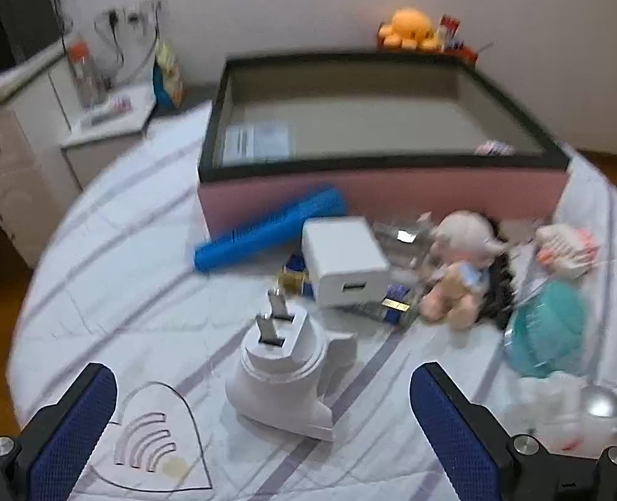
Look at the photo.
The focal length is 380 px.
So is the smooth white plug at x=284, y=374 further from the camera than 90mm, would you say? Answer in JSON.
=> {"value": true}
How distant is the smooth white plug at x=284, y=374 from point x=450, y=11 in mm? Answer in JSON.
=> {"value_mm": 1515}
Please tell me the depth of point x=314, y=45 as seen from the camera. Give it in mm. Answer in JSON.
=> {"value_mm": 1245}
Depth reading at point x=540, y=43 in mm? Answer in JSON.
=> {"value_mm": 1232}
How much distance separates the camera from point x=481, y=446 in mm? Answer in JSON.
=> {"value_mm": 70}
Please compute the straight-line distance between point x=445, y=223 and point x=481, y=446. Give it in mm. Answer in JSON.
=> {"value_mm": 176}
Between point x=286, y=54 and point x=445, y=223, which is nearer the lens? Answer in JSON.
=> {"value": "point x=445, y=223"}
